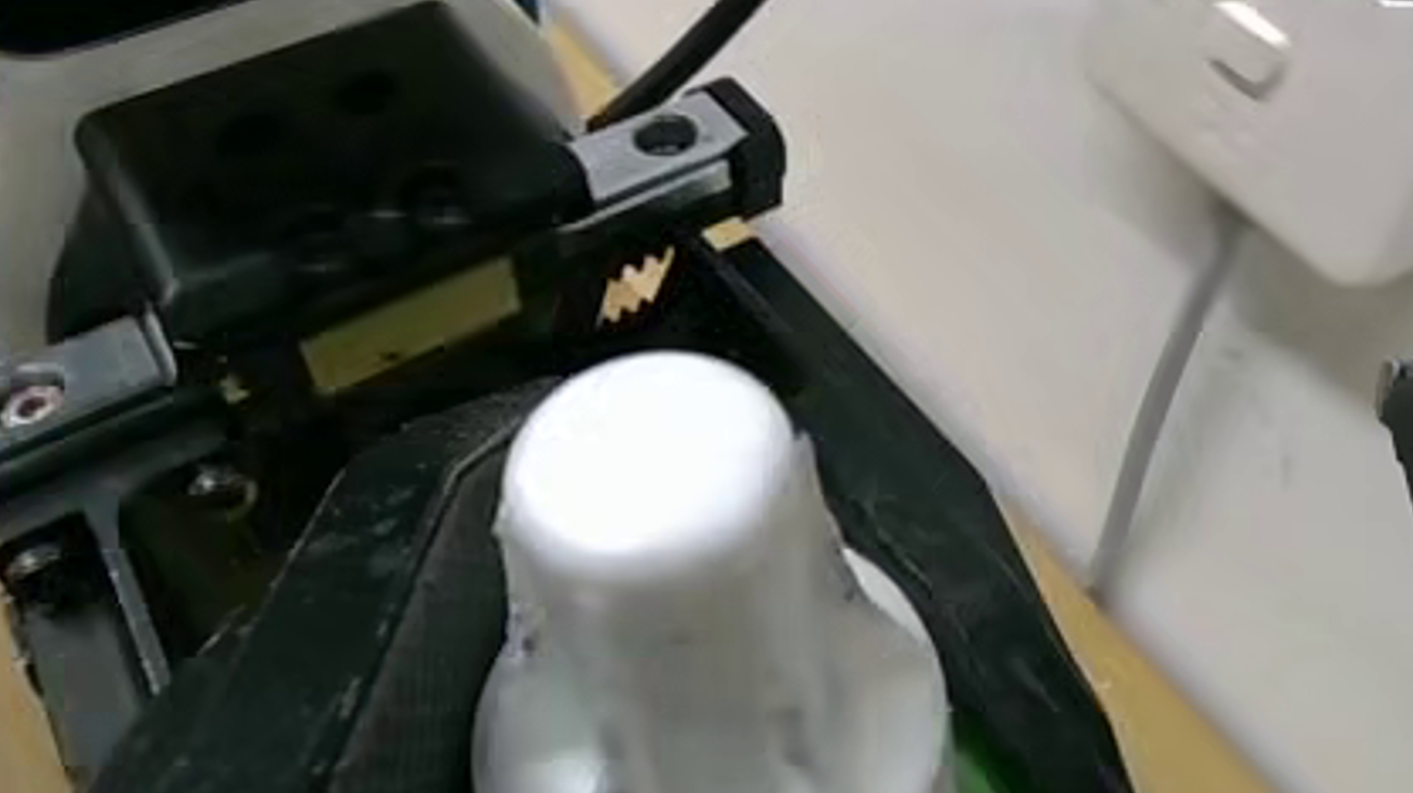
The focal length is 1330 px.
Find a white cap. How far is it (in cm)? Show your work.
Location: (709, 760)
Edges: (475, 733), (942, 697)
Size in the image = √((942 − 475)² + (733 − 697)²) = 468 px
Physical size ≈ 2.6 cm
Distance = focal length × physical size / size in the image = 1330 × 2.6 / 468 = 7.4 cm
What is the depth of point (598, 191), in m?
0.130
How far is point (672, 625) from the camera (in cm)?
6.5
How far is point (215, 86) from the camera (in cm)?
11.9
